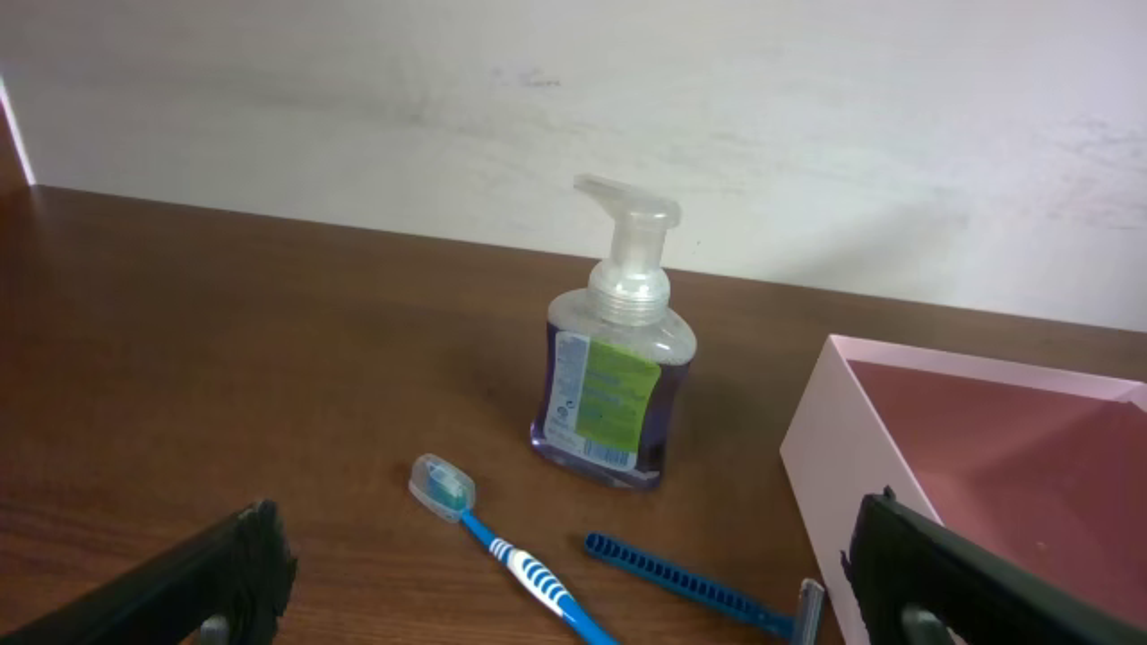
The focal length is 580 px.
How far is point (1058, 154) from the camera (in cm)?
56.8
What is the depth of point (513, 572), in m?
0.280
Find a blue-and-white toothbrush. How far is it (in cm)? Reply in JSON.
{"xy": [443, 490], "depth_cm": 29.9}
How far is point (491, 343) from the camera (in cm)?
45.8
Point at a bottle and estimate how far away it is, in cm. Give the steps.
Position in the image: (619, 339)
Opposite edges: (548, 319), (694, 350)
Size in pixels = √((694 − 548)² + (350 − 319)²) = 149 px
True size ≈ 7.6 cm
Depth = focal length × true size ÷ size in pixels = 580 × 7.6 ÷ 149 = 29.6 cm
